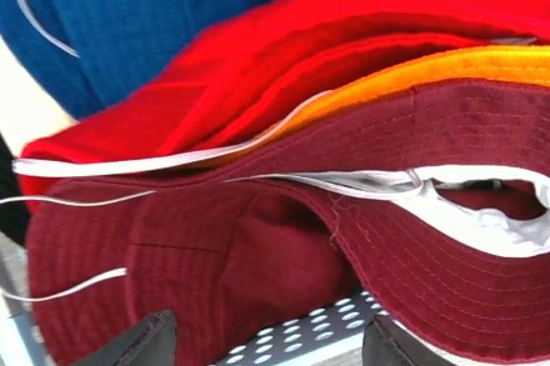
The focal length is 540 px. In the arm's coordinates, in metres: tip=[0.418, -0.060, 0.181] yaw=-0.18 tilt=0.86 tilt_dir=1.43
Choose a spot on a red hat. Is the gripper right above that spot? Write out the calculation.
Red hat: pixel (240, 252)
Going straight down, the gripper lands at: (277, 293)
Error right in the picture ≈ -0.018 m
Error up in the picture ≈ 0.019 m
Picture right, in the arm's axes = (cos(yaw), sin(yaw)) = (cos(-0.18), sin(-0.18)) = (0.984, -0.179)
Picture up, in the arm's axes = (-sin(yaw), cos(yaw)) = (0.179, 0.984)
Move = error right × picture right + error up × picture up = -0.018 × (0.984, -0.179) + 0.019 × (0.179, 0.984) = (-0.014, 0.022) m
Goal = tip + move = (0.418, -0.060) + (-0.014, 0.022) = (0.404, -0.038) m
Distance to move = √((-0.014)² + 0.022²) = 0.026 m
Lined up (within 0.02 m)? 0.026 ≥ 0.02, so no
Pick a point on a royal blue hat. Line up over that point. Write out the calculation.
Royal blue hat: pixel (96, 15)
Going straight down, the gripper lands at: (277, 293)
Error right in the picture ≈ -0.074 m
Error up in the picture ≈ 0.119 m
Picture right, in the arm's axes = (cos(yaw), sin(yaw)) = (cos(-0.18), sin(-0.18)) = (0.984, -0.179)
Picture up, in the arm's axes = (-sin(yaw), cos(yaw)) = (0.179, 0.984)
Move = error right × picture right + error up × picture up = -0.074 × (0.984, -0.179) + 0.119 × (0.179, 0.984) = (-0.052, 0.130) m
Goal = tip + move = (0.418, -0.060) + (-0.052, 0.130) = (0.366, 0.070) m
Distance to move = √((-0.052)² + 0.130²) = 0.140 m
Lined up to begin with (within 0.02 m)? 0.140 ≥ 0.02, so no
